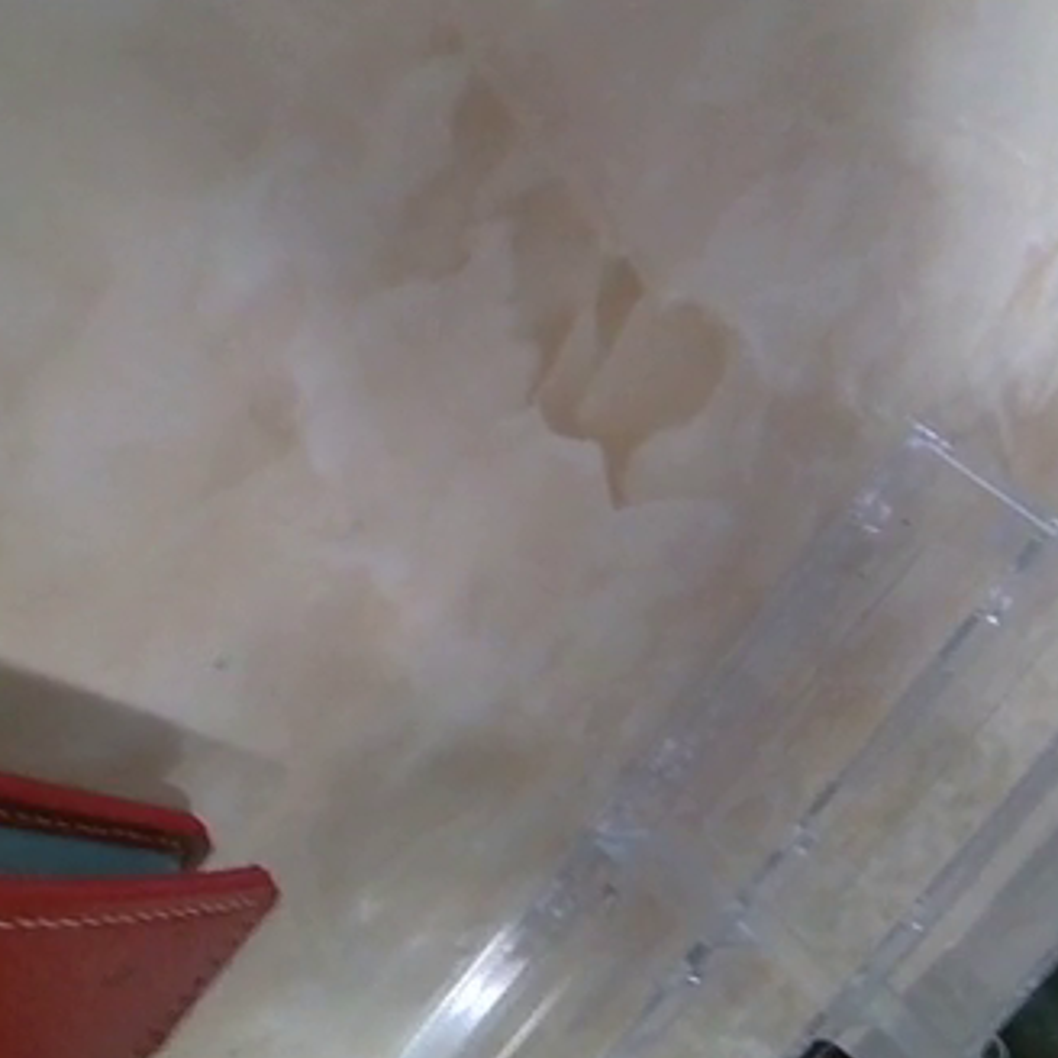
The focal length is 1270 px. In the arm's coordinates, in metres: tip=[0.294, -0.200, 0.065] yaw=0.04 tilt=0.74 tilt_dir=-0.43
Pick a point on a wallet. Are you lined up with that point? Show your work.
Wallet: pixel (49, 920)
Where the gripper would land, going straight down: (157, 464)
Offset right in the image ~ -0.028 m
Offset up in the image ~ -0.029 m
Image right, in the arm's axes = (cos(yaw), sin(yaw)) = (cos(0.04), sin(0.04)) = (0.999, 0.040)
Image up, in the arm's axes = (-sin(yaw), cos(yaw)) = (-0.040, 0.999)
Move = offset right * image right + offset up * image up = -0.028 * (0.999, 0.040) + (-0.029) * (-0.040, 0.999) = (-0.027, -0.030) m
Goal = tip + move = (0.294, -0.200) + (-0.027, -0.030) = (0.267, -0.230) m
Distance to move = sqrt((-0.027)**2 + (-0.030)**2) = 0.040 m
Lined up (within 0.02 m)? 0.040 >= 0.02, so no
